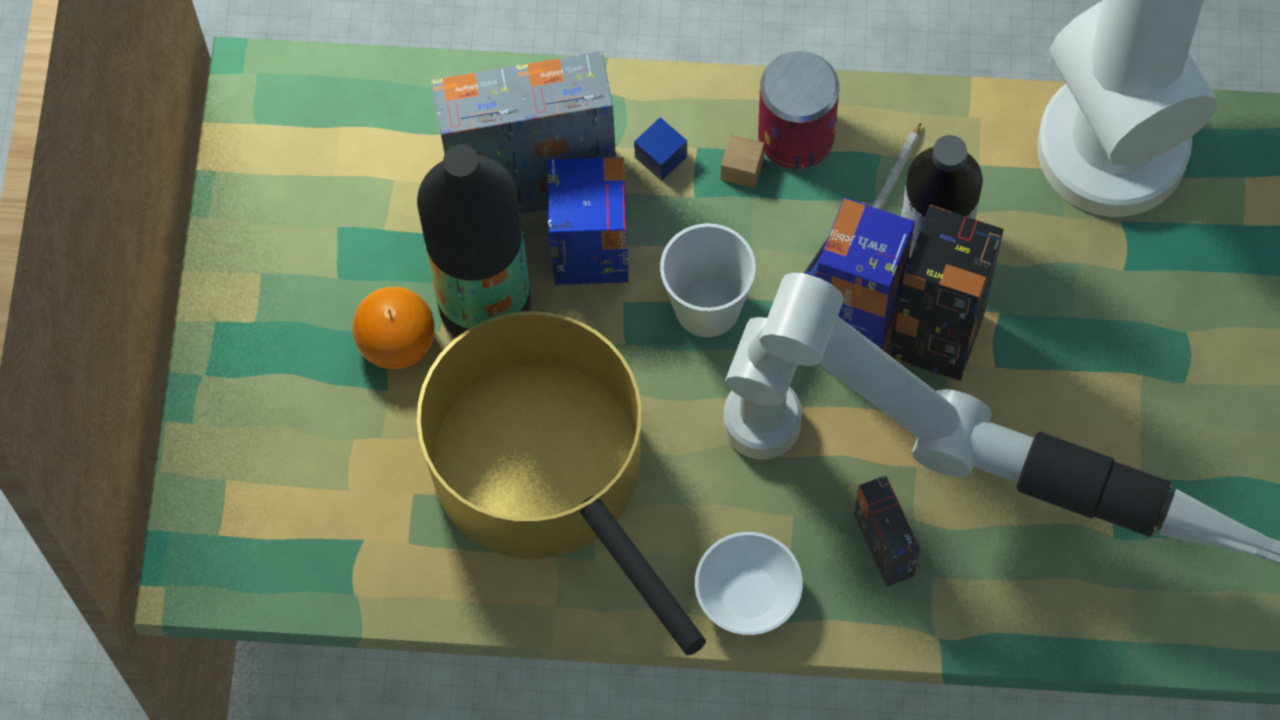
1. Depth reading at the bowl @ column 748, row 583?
about 2.73m
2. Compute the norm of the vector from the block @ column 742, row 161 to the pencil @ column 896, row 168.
about 0.15m
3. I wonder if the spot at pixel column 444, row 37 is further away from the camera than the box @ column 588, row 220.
yes
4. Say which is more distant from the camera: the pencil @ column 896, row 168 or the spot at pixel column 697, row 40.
the spot at pixel column 697, row 40
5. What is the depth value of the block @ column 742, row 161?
about 2.86m
